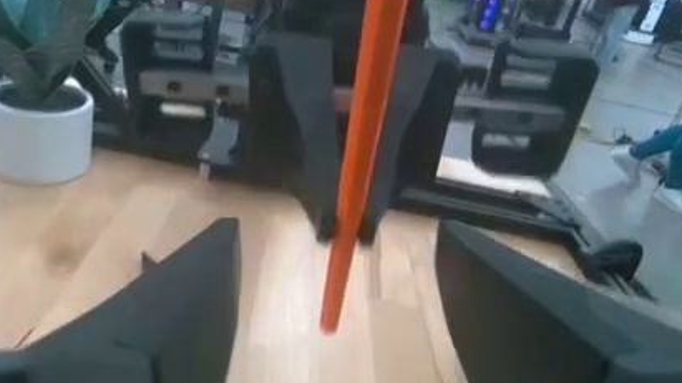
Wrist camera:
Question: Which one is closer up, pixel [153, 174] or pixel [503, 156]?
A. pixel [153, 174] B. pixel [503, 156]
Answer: B

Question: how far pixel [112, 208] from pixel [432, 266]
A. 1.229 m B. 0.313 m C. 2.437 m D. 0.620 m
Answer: B

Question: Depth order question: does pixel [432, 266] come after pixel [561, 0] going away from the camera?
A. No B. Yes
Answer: A

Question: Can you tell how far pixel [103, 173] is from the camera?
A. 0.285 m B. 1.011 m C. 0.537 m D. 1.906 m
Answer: C

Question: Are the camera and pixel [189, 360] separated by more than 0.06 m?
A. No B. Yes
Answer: B

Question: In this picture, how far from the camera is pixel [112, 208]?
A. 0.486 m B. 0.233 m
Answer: A

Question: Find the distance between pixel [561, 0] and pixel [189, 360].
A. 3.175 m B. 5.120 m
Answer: B

